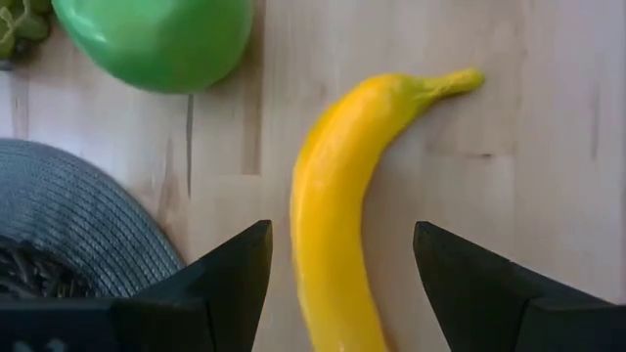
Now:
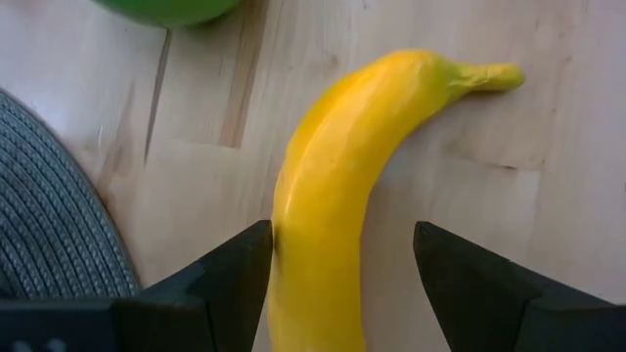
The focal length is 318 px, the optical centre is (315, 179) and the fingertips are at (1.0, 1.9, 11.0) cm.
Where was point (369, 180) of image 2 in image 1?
[359, 188]
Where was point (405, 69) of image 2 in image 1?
[376, 95]
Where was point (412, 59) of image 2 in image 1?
[381, 84]
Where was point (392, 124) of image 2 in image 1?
[371, 140]
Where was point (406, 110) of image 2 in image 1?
[380, 127]
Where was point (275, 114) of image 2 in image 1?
[283, 143]
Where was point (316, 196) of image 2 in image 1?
[318, 208]
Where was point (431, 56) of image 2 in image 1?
[397, 79]
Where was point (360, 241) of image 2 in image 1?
[360, 238]
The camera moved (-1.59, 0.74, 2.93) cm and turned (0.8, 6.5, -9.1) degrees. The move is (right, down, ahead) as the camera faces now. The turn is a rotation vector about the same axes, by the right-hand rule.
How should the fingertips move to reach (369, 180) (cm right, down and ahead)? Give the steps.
Match in image 1: (359, 188)
Lens distortion: small
Corrected for the turn = (359, 188) rotated by (-0.8, -6.5, 9.1) degrees = (321, 196)
Parallax in x = 321 - 369 = -48 px
Pixels from centre = 321 - 315 = 6 px
Depth = (focal length · move right - pixels from centre · move ahead) / parallax = (318 · (-1.59) - 6 · 2.93) / (-48) = (-505.62 - 17.58) / (-48) = -523.2 / (-48) = 10.9 cm
Right of the camera = (x - centre x) · depth / focal length = (369 - 315) · 10.9 / 318 = 1.9 cm
Down from the camera = (y - centre y) · depth / focal length = (180 - 179) · 10.9 / 318 = 0.0 cm
Offset = (right, down, depth) - fingertips = (1.9, 0.0, 10.9) - (1.0, 1.9, 11.0) = (0.9, -1.9, -0.1) cm
Would closing now pinch that exact spot? maybe
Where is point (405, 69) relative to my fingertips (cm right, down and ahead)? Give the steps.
Match in image 1: (376, 95)
Lens distortion: small
Corrected for the turn = (376, 95) rotated by (-0.8, -6.5, 9.1) degrees = (351, 109)
Parallax in x = 351 - 405 = -54 px
Pixels from centre = 351 - 315 = 36 px
Depth = (focal length · move right - pixels from centre · move ahead) / parallax = (318 · (-1.59) - 36 · 2.93) / (-54) = (-505.62 - 105.48) / (-54) = -611.1 / (-54) = 11.3 cm
Right of the camera = (x - centre x) · depth / focal length = (405 - 315) · 11.3 / 318 = 3.2 cm
Down from the camera = (y - centre y) · depth / focal length = (69 - 179) · 11.3 / 318 = -3.9 cm
Offset = (right, down, depth) - fingertips = (3.2, -3.9, 11.3) - (1.0, 1.9, 11.0) = (2.2, -5.8, 0.3) cm
Would closing now pinch that exact spot? no
